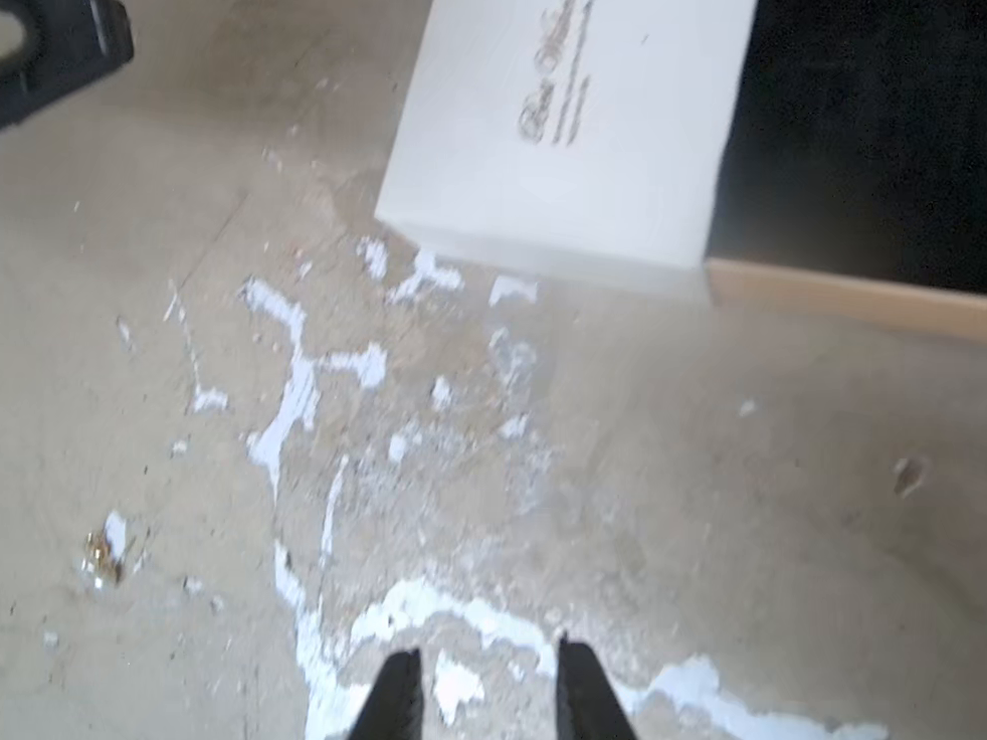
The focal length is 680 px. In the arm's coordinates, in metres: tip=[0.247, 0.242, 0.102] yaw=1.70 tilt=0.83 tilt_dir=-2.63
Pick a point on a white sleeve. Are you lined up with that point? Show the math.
White sleeve: pixel (575, 87)
Spot straight below the gripper: (619, 615)
Error right in the picture: about 0.003 m
Error up in the picture: about 0.123 m
Picture right, in the arm's axes = (cos(yaw), sin(yaw)) = (cos(1.70), sin(1.70)) = (-0.129, 0.992)
Picture up, in the arm's axes = (-sin(yaw), cos(yaw)) = (-0.992, -0.129)
Move = error right * picture right + error up * picture up = 0.003 * (-0.129, 0.992) + 0.123 * (-0.992, -0.129) = (-0.122, -0.013) m
New position = tip + move = (0.247, 0.242) + (-0.122, -0.013) = (0.125, 0.229) m
Distance to move = sqrt((-0.122)^2 + (-0.013)^2) = 0.123 m
Lined up (within 0.02 m)? 0.123 >= 0.02, so no
